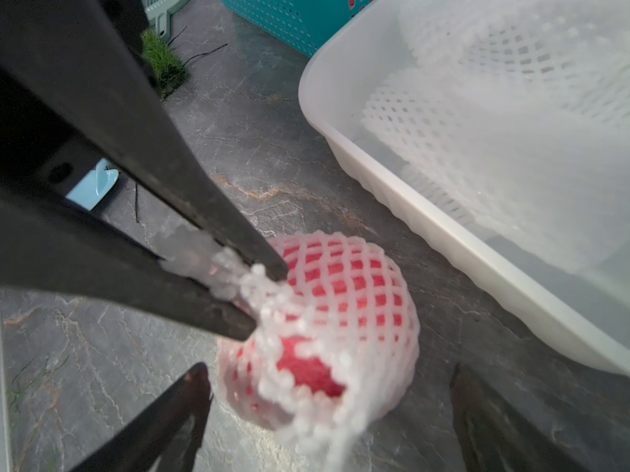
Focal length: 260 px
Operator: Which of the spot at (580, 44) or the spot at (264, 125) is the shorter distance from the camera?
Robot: Out of the spot at (580, 44) and the spot at (264, 125), closest to the camera is the spot at (580, 44).
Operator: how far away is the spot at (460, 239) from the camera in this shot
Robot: Looking through the camera, the spot at (460, 239) is about 101 mm away.
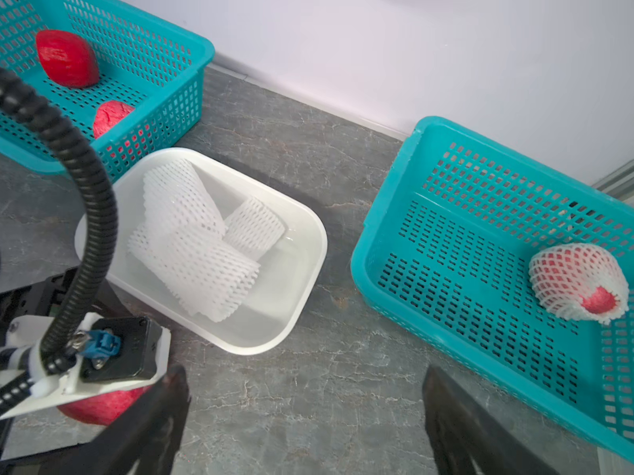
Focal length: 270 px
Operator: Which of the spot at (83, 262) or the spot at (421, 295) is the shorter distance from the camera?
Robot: Out of the spot at (83, 262) and the spot at (421, 295), closest to the camera is the spot at (83, 262).
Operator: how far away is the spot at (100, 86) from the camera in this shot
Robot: Looking through the camera, the spot at (100, 86) is about 421 mm away.
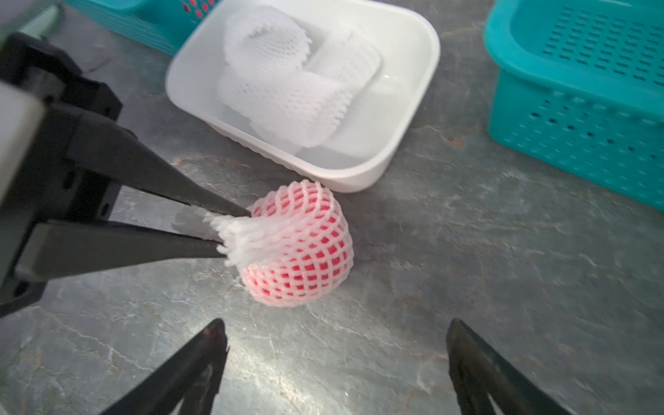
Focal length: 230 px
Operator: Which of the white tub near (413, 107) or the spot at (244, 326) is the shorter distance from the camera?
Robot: Out of the white tub near (413, 107) and the spot at (244, 326), closest to the camera is the white tub near (413, 107).
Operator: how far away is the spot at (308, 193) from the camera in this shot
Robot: Looking through the camera, the spot at (308, 193) is about 160 mm away.
